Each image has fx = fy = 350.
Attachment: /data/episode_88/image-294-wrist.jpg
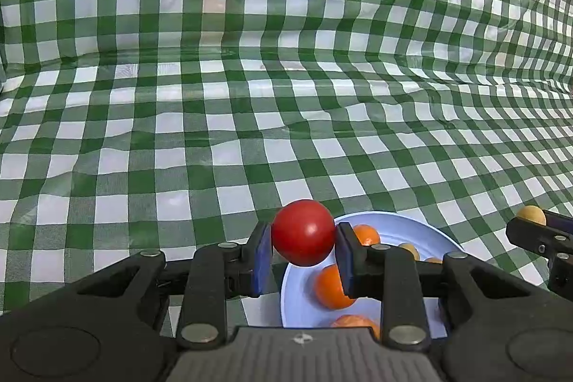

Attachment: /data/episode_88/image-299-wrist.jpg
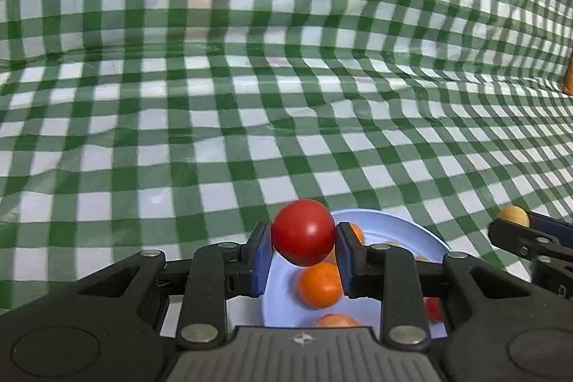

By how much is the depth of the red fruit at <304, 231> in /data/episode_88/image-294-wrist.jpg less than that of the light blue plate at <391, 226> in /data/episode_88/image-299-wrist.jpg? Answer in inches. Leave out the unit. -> 7.8
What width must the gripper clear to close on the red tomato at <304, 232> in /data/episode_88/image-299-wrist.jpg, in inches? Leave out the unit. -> 1.1
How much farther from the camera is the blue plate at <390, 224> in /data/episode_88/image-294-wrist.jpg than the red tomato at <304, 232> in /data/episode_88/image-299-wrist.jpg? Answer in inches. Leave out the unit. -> 7.9
